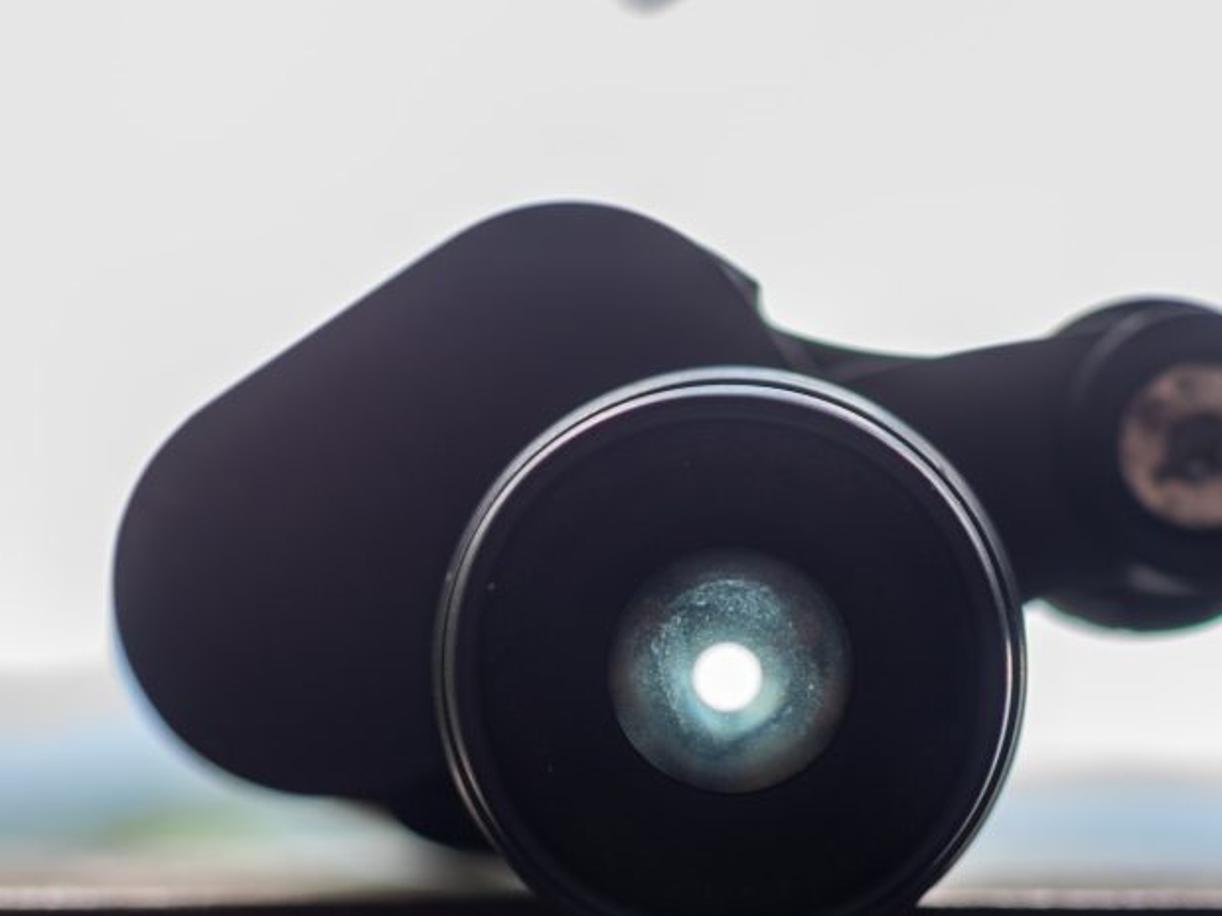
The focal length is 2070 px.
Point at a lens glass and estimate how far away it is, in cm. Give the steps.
Position in the image: (731, 672)
Endpoints: (709, 788), (751, 551)
Apparent span = √((751 - 709)² + (788 - 551)²) = 241 px
Real span ≈ 1.7 cm
Depth = focal length · real span / apparent span = 2070 · 1.7 / 241 = 14.6 cm
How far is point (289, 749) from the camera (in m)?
0.175
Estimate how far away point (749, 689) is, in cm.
14.6
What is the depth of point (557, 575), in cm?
14.5
